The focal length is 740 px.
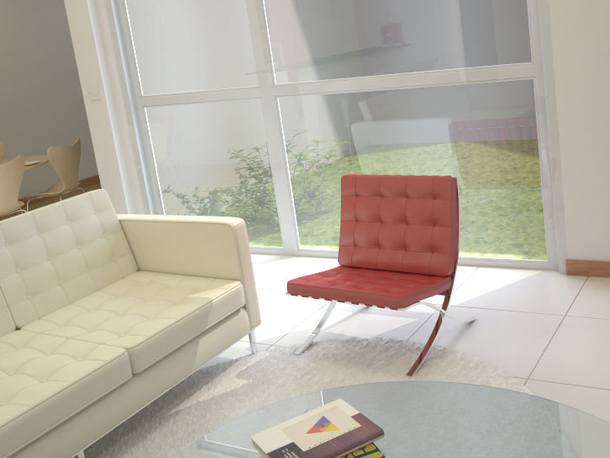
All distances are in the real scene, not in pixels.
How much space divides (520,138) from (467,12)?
819mm

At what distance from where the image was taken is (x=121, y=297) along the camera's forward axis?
150 inches

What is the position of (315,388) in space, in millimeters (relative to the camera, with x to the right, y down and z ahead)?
(53, 737, 3501)

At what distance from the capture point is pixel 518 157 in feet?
14.4

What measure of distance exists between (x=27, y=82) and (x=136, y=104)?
11.9 feet

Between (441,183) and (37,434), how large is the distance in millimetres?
2127

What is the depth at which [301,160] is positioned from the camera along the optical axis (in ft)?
17.2

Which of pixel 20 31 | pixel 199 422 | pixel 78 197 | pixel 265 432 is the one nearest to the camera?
pixel 265 432

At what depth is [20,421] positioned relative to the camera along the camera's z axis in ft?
9.02

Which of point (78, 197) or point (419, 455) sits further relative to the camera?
point (78, 197)

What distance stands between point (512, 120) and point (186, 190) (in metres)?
2.73

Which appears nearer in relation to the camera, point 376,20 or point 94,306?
point 94,306

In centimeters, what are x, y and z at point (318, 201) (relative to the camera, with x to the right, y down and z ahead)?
(10, -20, 528)

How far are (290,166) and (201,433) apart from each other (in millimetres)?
2453

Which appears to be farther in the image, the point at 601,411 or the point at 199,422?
the point at 199,422

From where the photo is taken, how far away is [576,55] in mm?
3951

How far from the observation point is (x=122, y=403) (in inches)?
124

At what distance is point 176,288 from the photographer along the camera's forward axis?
3.82 m

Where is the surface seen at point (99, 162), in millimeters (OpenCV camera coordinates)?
(-1686, -548, 6147)

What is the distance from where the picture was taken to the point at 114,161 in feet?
19.8

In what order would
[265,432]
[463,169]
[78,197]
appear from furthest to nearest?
[463,169]
[78,197]
[265,432]

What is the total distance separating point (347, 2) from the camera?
467 cm

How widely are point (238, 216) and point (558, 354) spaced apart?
9.58 ft
